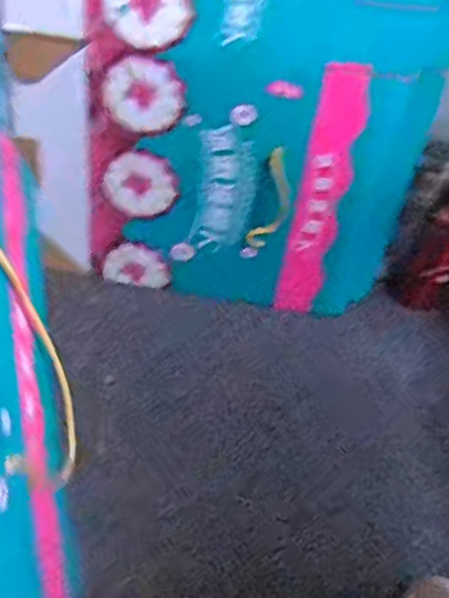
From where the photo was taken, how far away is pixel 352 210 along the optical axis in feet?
2.852

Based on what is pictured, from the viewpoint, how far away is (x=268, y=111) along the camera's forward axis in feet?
2.634

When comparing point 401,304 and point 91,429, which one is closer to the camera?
point 91,429

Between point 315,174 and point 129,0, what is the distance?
289mm

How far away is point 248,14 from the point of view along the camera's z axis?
0.733 m

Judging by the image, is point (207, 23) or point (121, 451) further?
point (121, 451)

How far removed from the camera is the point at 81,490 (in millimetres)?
806

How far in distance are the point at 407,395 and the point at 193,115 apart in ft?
1.520

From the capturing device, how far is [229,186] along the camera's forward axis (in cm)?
86.4

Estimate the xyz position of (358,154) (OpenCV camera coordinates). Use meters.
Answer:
(0.156, -0.169, 0.824)

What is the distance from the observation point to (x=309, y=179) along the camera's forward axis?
33.38 inches

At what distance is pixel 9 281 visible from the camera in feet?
1.419

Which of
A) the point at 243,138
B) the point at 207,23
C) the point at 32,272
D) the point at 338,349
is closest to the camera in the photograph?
the point at 32,272

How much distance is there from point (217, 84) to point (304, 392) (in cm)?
41.9

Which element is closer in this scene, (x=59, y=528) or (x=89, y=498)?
(x=59, y=528)

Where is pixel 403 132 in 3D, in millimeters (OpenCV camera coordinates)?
(207, -193, 825)

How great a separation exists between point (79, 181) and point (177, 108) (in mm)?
169

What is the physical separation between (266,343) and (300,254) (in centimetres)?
13.2

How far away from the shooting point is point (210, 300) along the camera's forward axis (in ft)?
3.131

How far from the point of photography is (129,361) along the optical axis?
90.1cm

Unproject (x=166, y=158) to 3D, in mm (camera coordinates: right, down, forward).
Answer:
(-72, -172, 840)

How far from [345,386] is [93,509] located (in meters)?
0.378

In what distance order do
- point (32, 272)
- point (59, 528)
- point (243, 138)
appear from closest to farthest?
point (59, 528)
point (32, 272)
point (243, 138)
